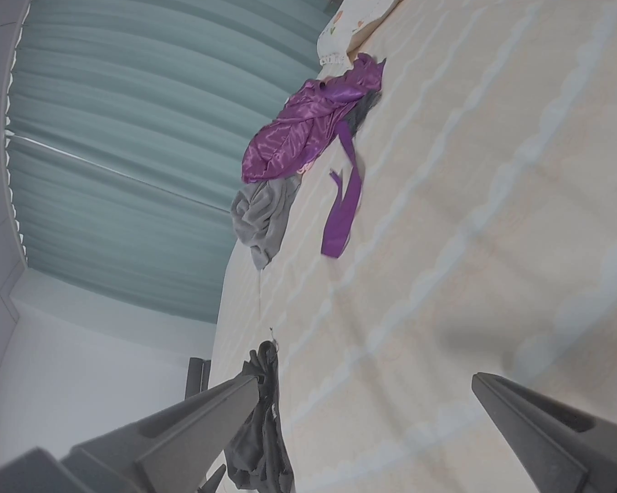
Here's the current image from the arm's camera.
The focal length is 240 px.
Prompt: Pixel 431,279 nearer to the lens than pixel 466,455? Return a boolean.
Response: false

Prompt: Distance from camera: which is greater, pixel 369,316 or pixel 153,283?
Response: pixel 153,283

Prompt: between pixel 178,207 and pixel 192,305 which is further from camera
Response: pixel 192,305

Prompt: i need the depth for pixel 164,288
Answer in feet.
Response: approximately 7.8 ft

